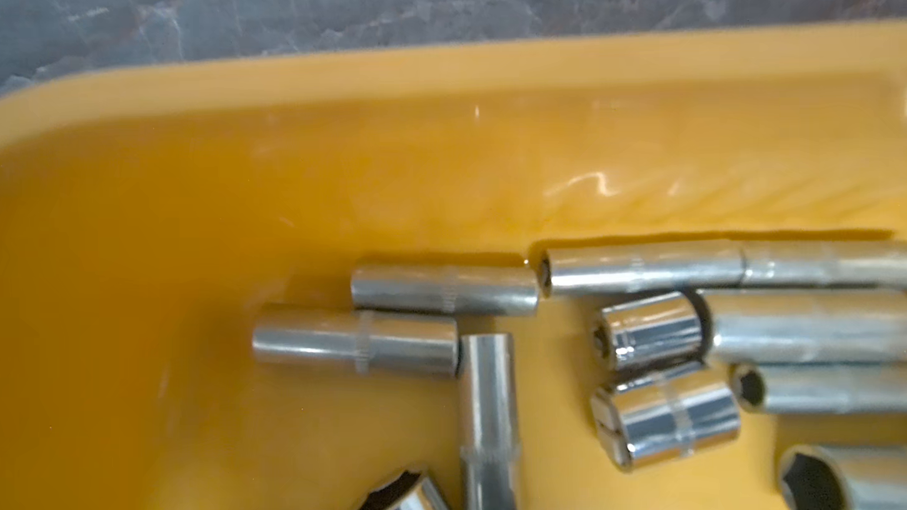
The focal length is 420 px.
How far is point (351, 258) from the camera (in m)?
0.102
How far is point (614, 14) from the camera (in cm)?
11.9
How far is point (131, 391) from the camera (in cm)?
9.6
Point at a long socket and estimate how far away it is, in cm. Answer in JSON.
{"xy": [362, 340], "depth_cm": 9.9}
